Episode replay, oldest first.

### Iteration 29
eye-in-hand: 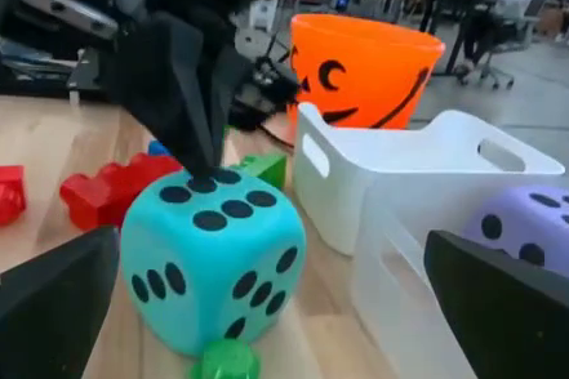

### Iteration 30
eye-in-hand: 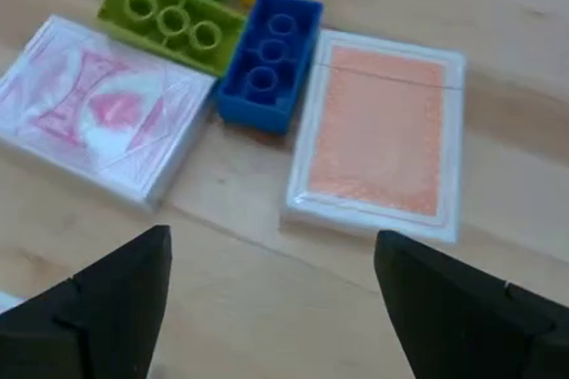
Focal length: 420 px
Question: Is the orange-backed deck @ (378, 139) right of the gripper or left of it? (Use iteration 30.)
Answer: Right

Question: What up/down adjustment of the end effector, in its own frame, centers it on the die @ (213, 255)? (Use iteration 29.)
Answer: Down: 4.1 cm

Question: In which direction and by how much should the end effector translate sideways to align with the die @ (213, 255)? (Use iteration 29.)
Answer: Left: 2.0 cm

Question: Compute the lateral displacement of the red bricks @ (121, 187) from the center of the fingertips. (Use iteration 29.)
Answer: Left: 9.7 cm

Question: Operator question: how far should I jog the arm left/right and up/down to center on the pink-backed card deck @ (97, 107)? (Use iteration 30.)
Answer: Left: 7.2 cm, up: 1.7 cm

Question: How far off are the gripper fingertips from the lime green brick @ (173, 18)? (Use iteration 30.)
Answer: 13.5 cm

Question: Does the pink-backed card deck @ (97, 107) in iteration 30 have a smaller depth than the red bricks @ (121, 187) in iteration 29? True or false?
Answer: True

